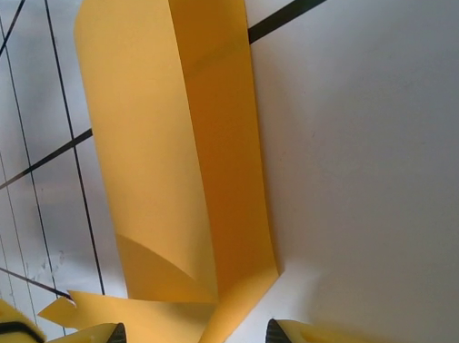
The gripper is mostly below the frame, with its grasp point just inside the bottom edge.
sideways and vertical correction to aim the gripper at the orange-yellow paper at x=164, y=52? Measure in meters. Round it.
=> left: 0.01, up: 0.07
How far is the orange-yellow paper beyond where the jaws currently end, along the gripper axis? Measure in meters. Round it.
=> 0.05
